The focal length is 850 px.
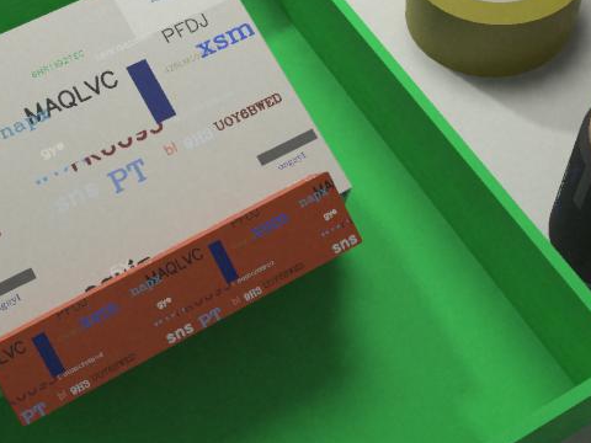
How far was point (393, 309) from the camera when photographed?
18.43 inches

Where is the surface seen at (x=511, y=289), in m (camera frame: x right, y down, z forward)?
(0.115, 0.036, 0.454)

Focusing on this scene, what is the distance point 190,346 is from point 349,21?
20.2 cm

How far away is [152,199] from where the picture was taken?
0.420 m

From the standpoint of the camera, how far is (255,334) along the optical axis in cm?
46.7

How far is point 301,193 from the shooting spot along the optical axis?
39.4 centimetres

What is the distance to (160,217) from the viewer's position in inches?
16.46

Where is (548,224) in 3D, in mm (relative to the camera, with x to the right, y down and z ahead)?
(143, 2, 482)

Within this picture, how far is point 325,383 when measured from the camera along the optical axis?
0.450m

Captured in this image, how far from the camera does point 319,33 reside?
0.538 metres

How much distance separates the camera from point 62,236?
0.412m

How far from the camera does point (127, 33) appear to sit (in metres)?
0.446

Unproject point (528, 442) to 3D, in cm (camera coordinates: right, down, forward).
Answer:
(10.3, 9.7, 37.5)
